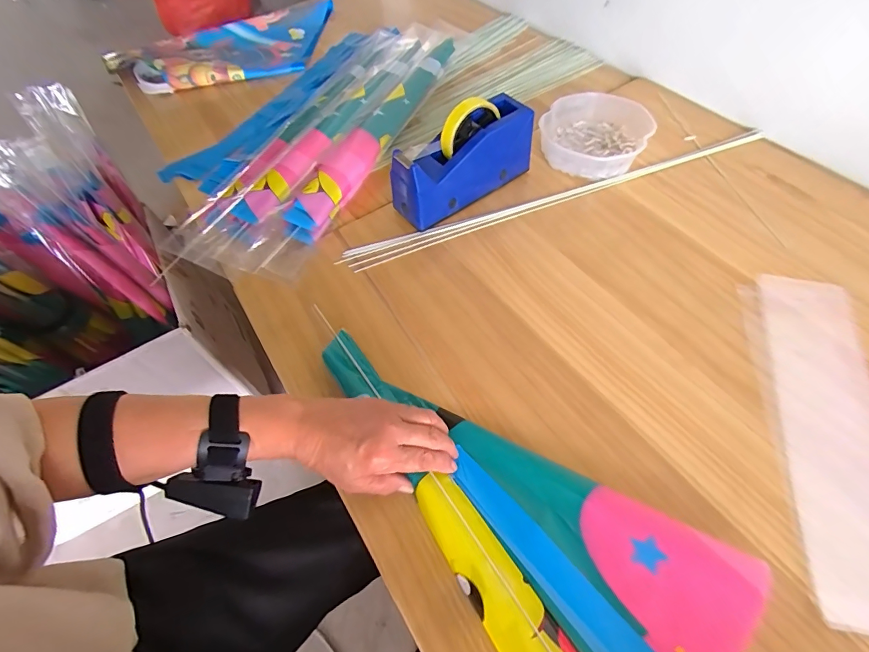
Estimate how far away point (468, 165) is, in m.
0.53
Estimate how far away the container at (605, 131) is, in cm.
61.9
